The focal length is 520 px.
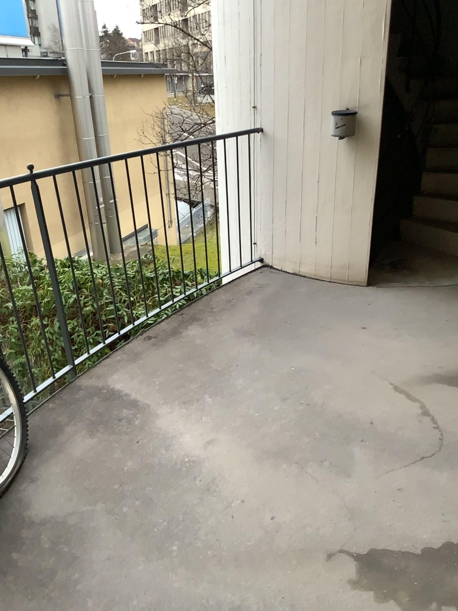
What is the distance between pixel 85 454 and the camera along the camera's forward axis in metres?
2.06

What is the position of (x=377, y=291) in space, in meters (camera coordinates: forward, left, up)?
(3.53, -1.01, 0.10)

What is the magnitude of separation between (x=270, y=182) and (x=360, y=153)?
705 mm

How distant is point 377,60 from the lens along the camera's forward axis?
310 cm

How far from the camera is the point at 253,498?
1.83 meters

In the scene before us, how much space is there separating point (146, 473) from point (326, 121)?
2474 millimetres

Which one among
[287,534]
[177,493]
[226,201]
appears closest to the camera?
[287,534]

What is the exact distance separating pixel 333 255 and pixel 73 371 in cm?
196

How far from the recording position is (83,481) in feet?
6.32

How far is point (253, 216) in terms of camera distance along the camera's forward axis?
4.10 meters

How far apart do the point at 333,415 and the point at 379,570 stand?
2.56 feet

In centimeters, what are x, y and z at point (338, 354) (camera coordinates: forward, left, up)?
(276, -58, -26)

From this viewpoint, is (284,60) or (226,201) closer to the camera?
(284,60)

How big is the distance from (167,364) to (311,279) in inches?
58.9

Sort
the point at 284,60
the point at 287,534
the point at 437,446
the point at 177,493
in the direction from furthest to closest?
1. the point at 284,60
2. the point at 437,446
3. the point at 177,493
4. the point at 287,534

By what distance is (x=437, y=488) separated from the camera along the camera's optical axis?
1.85m

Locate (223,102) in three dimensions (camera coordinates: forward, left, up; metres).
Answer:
(3.92, 0.04, 1.55)

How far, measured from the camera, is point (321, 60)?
10.5 ft

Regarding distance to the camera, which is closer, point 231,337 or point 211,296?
point 231,337

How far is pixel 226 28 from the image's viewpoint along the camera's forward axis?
146 inches

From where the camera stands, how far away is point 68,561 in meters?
1.61

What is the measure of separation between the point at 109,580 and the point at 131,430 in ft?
2.36

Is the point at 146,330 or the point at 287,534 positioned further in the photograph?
the point at 146,330
